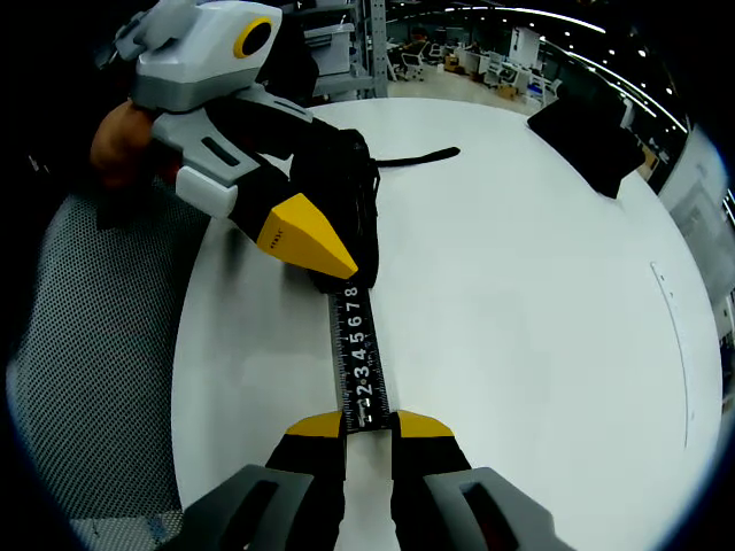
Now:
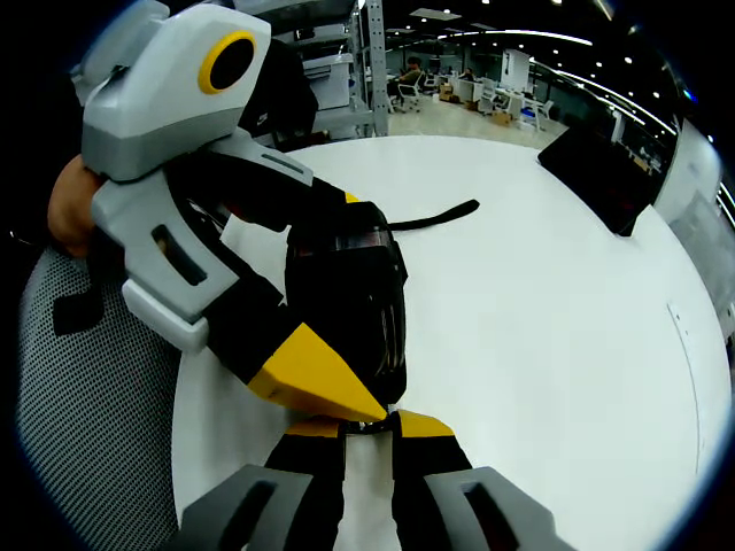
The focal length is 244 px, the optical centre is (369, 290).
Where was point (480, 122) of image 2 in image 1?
[485, 93]
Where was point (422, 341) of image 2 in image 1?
[400, 248]
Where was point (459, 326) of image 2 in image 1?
[434, 239]
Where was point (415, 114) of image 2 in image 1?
[418, 82]
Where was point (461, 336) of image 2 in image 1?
[434, 246]
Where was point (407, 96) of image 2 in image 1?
[410, 65]
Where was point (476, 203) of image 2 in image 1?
[457, 150]
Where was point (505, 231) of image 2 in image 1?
[483, 174]
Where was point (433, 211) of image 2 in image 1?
[417, 154]
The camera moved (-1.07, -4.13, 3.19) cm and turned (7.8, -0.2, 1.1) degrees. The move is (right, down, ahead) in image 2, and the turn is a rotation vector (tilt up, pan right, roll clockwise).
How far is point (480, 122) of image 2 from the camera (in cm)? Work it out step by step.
In image 1: (485, 93)
Lens distortion: too large to triangulate
Depth by eye ≈ 266.4 cm
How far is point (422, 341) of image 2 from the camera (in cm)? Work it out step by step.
In image 1: (400, 248)
Lens distortion: small
Without the rotation = (400, 248) rotated by (-7.8, 0.2, -1.1) degrees = (400, 281)
Disparity in y = 281 - 341 = -60 px
Pixels from centre = 281 - 290 = -9 px
Depth = (focal length × move down - pixels from centre × move ahead) / disparity = (244 × (-4.13) - (-9) × 3.19) / (-60) = (-1007.72 - (-28.71)) / (-60) = -979.01 / (-60) = 16.3 cm
